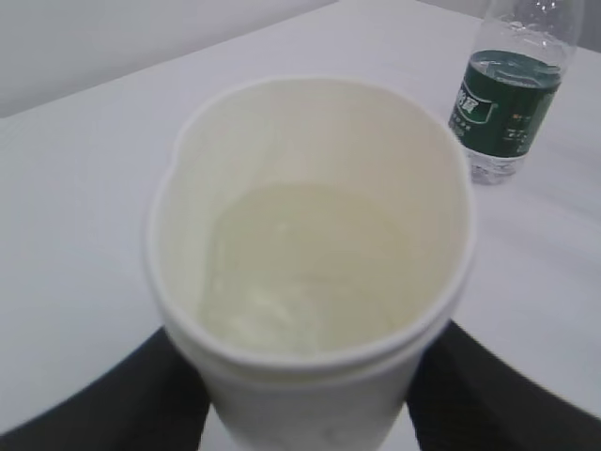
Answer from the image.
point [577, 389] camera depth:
8.9 inches
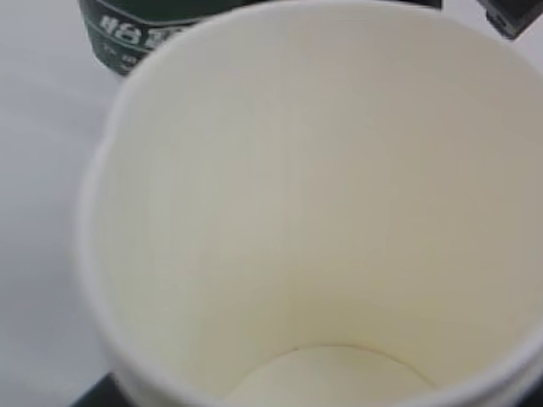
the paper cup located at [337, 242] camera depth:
5.4 inches
